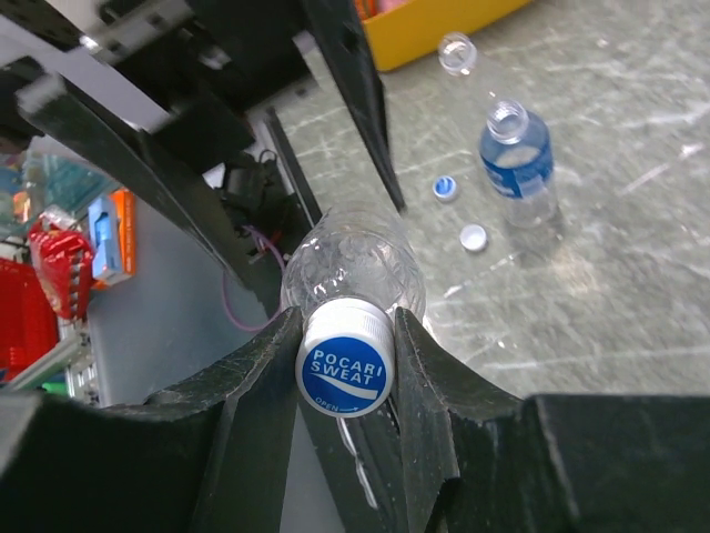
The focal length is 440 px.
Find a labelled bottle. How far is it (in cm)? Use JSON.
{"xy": [353, 271], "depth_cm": 16.3}
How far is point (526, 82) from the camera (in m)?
0.574
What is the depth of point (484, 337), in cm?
51.9
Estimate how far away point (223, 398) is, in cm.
7.3
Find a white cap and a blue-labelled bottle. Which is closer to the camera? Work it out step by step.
White cap: pixel (346, 354), depth ≈ 12.5 cm
Blue-labelled bottle: pixel (516, 147), depth ≈ 37.7 cm
Compare the depths: 12.5 < 37.7
Closer to the camera: white cap
